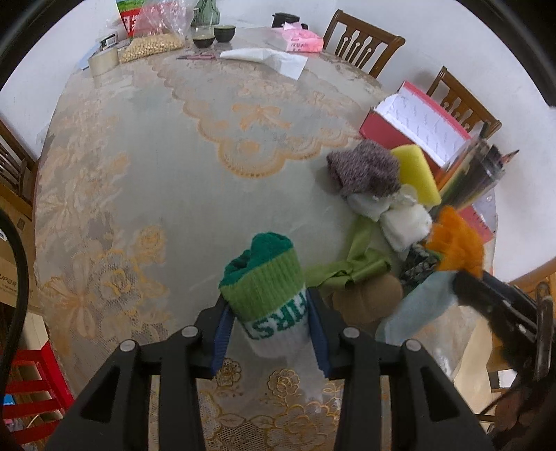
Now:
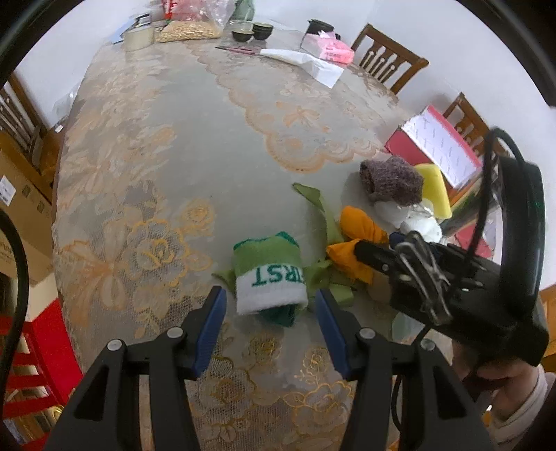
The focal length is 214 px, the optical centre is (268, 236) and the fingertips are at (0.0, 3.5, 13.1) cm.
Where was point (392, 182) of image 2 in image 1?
[361, 173]
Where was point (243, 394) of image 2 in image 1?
[209, 416]
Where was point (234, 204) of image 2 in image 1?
[183, 226]
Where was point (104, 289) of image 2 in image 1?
[78, 320]
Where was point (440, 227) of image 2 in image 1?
[430, 215]
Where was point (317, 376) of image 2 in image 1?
[286, 398]
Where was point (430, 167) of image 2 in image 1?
[409, 148]
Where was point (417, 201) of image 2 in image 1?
[395, 189]
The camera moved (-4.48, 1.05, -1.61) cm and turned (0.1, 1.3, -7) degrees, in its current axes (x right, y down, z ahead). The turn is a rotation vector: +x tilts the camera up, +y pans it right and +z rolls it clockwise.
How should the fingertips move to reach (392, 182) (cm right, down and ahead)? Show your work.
Match in image 1: (361, 173)
Lens distortion: too large to triangulate
Estimated depth ≈ 19.3 cm
Right of the camera ≈ 13.0 cm
Down from the camera ≈ -5.7 cm
From the fingertips = (right, down, depth) - fingertips = (13.0, -5.7, 19.3) - (0.0, 3.5, 13.1) = (13.0, -9.2, 6.2) cm
Between the fingers? no
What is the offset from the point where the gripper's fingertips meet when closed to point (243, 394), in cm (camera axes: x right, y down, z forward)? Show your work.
Match in image 1: (209, 416)
Lens distortion: too large to triangulate
Estimated depth ≈ 13.0 cm
Right of the camera ≈ -1.9 cm
Down from the camera ≈ 12.1 cm
From the fingertips = (right, down, depth) - fingertips = (-1.9, 12.1, 13.0) - (0.0, 3.5, 13.1) = (-1.9, 8.6, -0.1) cm
Between the fingers? no
